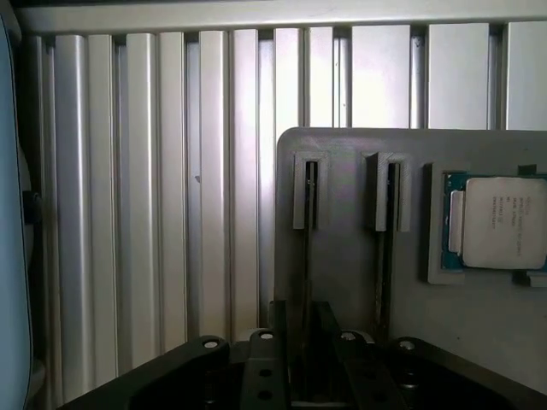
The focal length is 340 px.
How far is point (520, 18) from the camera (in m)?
0.171
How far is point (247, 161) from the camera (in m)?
0.183
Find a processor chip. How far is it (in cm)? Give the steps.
Location: (506, 208)
Opposite edges: (503, 269), (506, 177)
Size in the image = sqrt((506 - 503)^2 + (269 - 177)^2) = 92 px
True size ≈ 4.2 cm
Depth = focal length * true size / size in the image = 340 * 4.2 / 92 = 15.5 cm
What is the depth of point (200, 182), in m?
0.185
